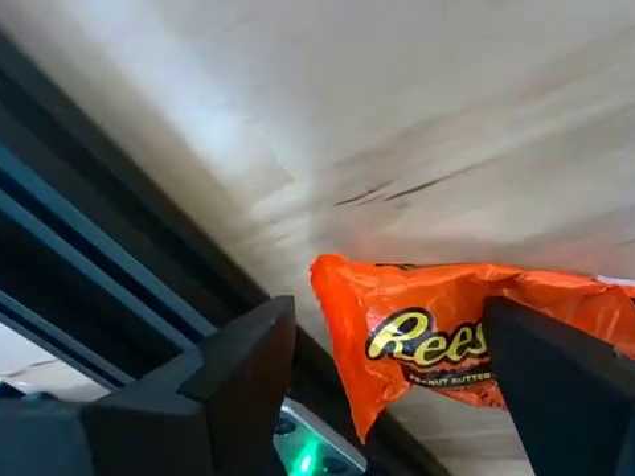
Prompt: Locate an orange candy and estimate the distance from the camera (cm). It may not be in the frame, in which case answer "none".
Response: (462, 347), 10.2 centimetres

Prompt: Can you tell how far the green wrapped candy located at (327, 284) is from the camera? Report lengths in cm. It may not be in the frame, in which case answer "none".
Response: none

